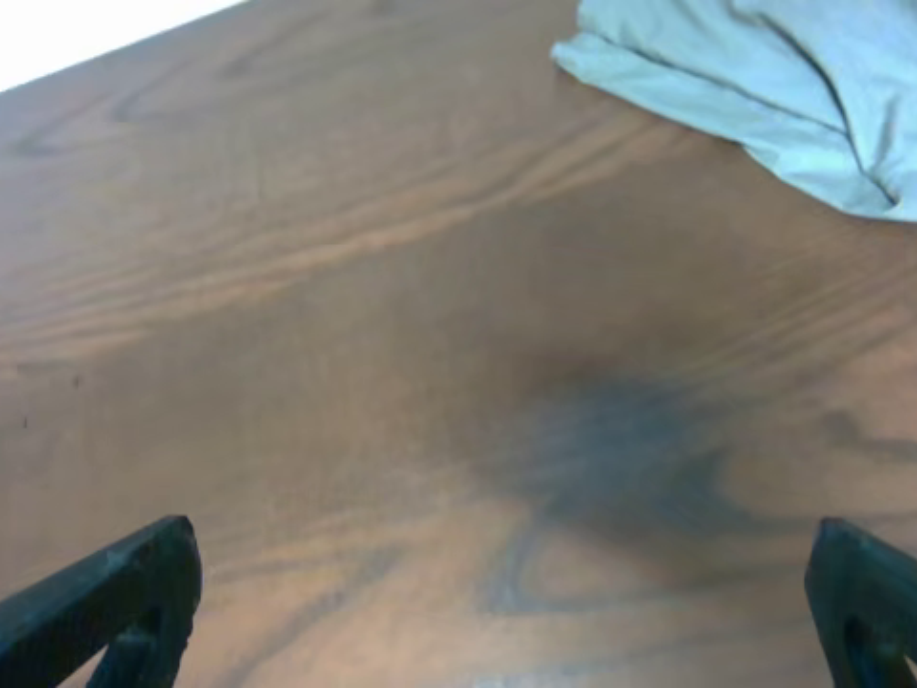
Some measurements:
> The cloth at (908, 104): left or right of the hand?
With the gripper as reference, the cloth at (908, 104) sits to the right.
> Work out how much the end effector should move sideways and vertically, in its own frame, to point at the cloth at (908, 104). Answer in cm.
In the end effector's frame, pointing the fingers straight at the cloth at (908, 104) calls for a shift of 22.7 cm to the right and 4.9 cm up.
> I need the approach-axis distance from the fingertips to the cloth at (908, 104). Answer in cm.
Projected onto the approach axis, the distance from the fingertips to the cloth at (908, 104) comes to 29.9 cm.
